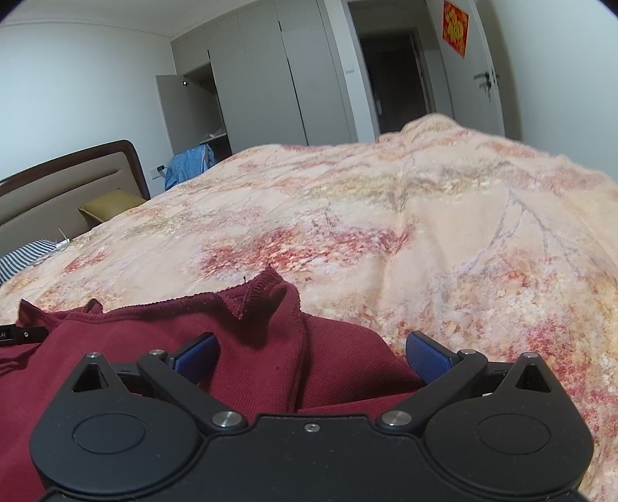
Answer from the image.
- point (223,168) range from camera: 1368 millimetres
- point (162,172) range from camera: 2402 millimetres
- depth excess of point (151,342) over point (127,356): 26 millimetres
